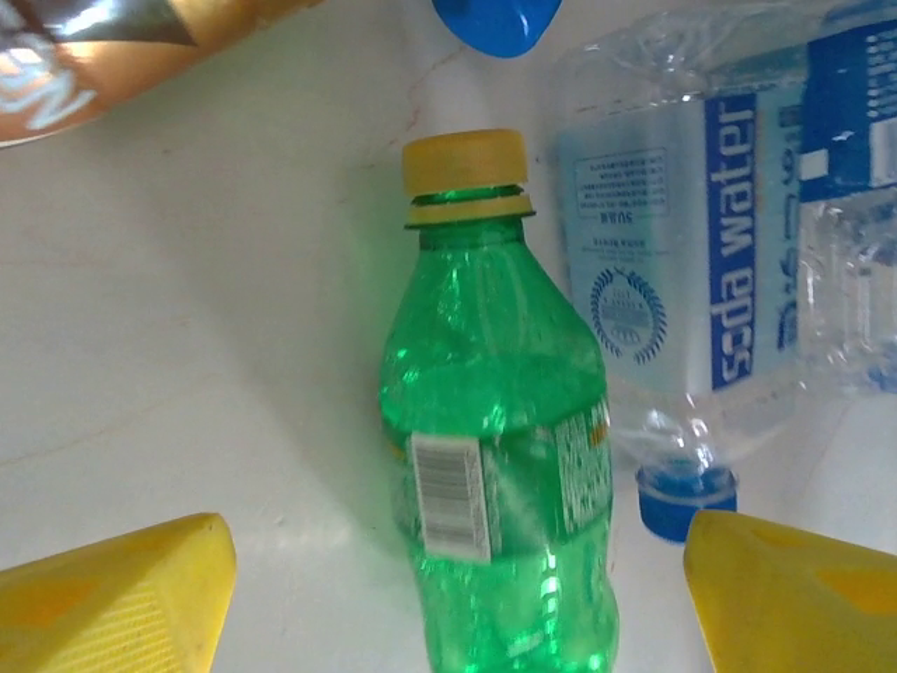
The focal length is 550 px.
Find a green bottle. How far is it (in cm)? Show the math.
Location: (494, 389)
Edges: (382, 410), (604, 397)
Size in the image = sqrt((604 - 382)**2 + (410 - 397)**2) = 222 px
Physical size ~ 5.3 cm
Depth = focal length * physical size / size in the image = 550 * 5.3 / 222 = 13.1 cm
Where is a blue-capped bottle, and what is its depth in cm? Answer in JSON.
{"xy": [677, 122], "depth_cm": 13.1}
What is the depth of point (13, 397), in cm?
12.6
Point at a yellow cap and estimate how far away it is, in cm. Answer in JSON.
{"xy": [471, 160], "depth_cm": 12.1}
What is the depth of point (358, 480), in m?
0.169
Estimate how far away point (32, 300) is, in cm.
12.5
